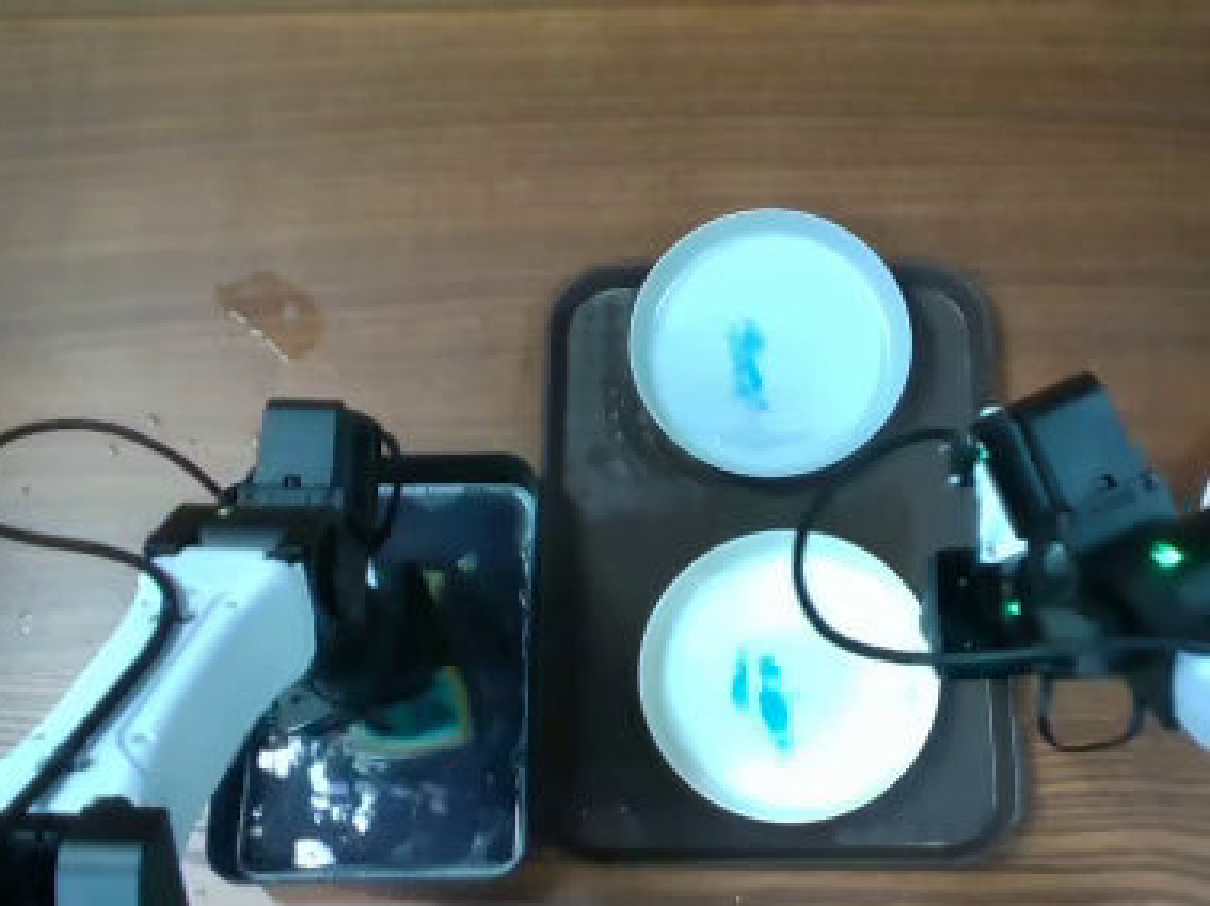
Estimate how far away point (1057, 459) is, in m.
0.610
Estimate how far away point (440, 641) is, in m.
0.805
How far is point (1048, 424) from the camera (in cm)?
61.0
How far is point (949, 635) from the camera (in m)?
0.722
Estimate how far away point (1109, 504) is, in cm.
61.2
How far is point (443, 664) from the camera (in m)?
0.801
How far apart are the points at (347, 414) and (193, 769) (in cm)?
25.9
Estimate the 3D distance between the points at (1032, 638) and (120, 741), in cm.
40.4
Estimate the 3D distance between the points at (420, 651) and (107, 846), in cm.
37.0
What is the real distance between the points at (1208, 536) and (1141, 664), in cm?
5.6
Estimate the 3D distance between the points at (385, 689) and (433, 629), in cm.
4.2
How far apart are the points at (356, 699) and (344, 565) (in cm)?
16.5
